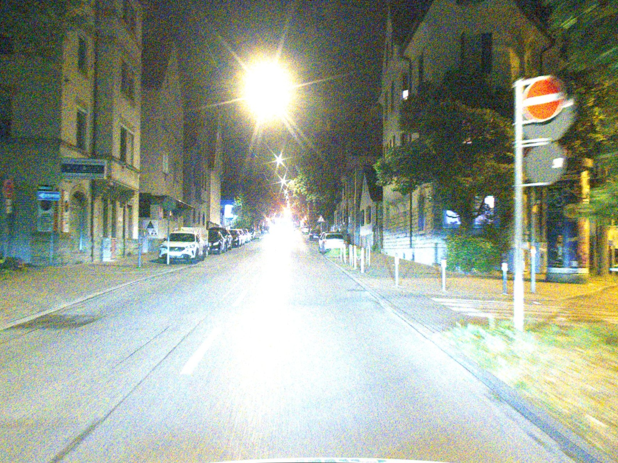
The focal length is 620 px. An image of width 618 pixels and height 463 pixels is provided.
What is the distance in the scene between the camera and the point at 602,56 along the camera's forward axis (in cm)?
604

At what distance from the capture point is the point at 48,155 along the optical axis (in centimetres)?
2316

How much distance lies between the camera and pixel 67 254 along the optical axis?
2370 centimetres

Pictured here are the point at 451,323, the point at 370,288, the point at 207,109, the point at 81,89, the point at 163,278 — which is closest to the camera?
the point at 451,323

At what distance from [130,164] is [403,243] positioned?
1548 centimetres

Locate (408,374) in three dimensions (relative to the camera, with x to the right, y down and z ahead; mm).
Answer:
(1117, 1521, 6994)

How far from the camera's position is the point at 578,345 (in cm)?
818

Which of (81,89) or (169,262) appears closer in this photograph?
(81,89)

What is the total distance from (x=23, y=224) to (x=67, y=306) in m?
12.1

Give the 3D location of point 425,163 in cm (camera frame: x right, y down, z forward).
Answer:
(410, -227, 2194)

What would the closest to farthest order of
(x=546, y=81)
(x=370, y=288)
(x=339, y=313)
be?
(x=546, y=81) < (x=339, y=313) < (x=370, y=288)

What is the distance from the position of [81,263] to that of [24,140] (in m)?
5.15

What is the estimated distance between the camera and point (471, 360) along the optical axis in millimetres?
7310

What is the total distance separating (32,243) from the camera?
23.1 metres

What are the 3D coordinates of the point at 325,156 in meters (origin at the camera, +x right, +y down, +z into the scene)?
(1.68, -7.18, 62.66)

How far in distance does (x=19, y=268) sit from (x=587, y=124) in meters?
20.6

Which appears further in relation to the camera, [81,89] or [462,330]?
[81,89]

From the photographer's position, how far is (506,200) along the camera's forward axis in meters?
23.6

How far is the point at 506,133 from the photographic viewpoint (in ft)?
73.6

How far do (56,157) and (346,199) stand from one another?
51.7 metres

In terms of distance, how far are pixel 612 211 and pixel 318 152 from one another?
58354mm

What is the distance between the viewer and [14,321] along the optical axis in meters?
10.6

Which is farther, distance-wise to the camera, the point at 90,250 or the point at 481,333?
the point at 90,250
